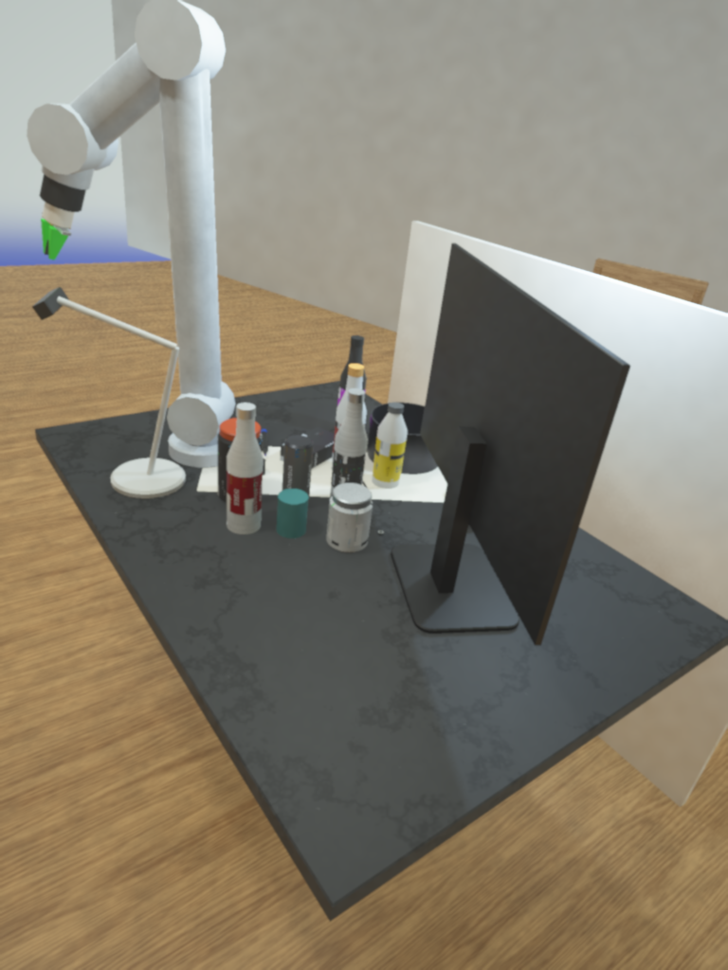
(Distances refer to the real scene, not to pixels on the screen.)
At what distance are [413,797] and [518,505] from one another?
36.6 cm

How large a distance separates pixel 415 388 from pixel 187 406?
792 millimetres

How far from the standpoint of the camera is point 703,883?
4.375ft

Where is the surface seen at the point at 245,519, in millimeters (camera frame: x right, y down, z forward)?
(-205, 60, 1152)

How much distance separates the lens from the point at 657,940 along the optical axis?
48.40 inches

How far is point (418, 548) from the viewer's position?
1.167 metres

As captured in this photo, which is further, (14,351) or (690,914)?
(14,351)

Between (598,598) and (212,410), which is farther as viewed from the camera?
(212,410)

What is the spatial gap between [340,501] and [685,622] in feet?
1.960

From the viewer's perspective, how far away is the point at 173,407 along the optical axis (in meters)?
1.298

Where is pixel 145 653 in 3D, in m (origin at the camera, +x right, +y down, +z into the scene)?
(-0.561, 0.432, 1.707)

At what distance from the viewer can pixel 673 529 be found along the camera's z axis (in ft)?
4.414

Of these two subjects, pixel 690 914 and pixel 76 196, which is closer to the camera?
pixel 76 196

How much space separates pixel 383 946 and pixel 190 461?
95.8 centimetres

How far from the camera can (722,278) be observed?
123.96 inches

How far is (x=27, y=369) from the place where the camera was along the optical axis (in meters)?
3.192

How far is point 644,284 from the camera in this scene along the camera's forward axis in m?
2.529
